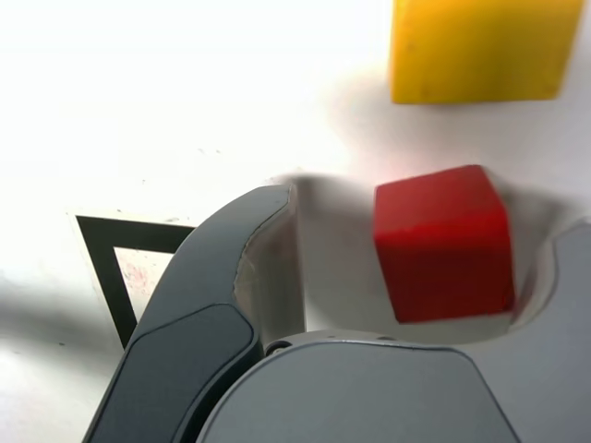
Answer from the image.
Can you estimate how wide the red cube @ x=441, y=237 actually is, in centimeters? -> Roughly 3.9 centimeters.
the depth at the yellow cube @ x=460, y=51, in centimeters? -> Around 8.7 centimeters.
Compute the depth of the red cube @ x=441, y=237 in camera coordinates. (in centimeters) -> I'd estimate 11.0 centimeters.
